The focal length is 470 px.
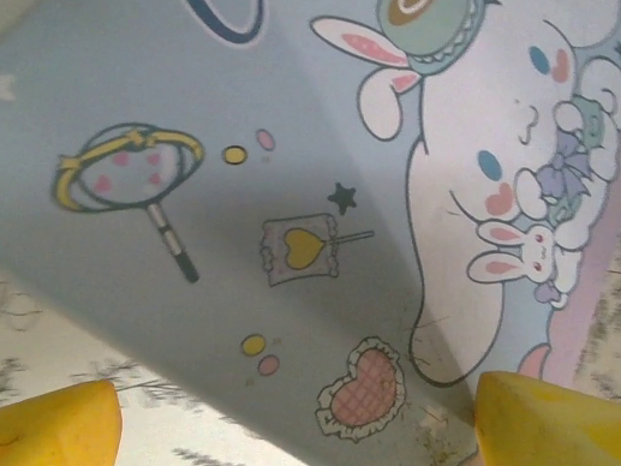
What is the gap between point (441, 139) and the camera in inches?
3.98

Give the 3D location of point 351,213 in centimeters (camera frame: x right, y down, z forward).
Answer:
(0.7, -0.4, 8.6)

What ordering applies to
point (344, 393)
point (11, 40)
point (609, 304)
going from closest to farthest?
1. point (11, 40)
2. point (344, 393)
3. point (609, 304)

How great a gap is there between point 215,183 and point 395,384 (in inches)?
1.98

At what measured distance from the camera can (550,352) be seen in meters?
0.112

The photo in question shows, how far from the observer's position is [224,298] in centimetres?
7.2

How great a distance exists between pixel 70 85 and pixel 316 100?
41mm

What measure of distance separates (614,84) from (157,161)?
13.0 cm

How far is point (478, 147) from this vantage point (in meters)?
0.107

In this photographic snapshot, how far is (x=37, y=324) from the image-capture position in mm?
123

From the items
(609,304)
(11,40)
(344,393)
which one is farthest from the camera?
(609,304)

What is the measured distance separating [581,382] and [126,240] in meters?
0.237

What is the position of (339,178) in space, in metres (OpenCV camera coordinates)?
(0.005, -0.010, 0.086)

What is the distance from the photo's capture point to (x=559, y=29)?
124 millimetres

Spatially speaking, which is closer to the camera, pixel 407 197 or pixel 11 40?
pixel 11 40

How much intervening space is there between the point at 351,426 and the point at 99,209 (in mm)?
56

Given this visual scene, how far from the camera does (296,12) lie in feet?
0.275

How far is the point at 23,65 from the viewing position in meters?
0.059

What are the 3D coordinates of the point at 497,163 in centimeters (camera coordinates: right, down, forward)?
(4.3, -1.6, 11.0)

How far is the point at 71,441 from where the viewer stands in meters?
0.075

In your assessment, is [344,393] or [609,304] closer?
[344,393]

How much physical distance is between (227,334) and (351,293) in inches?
0.96
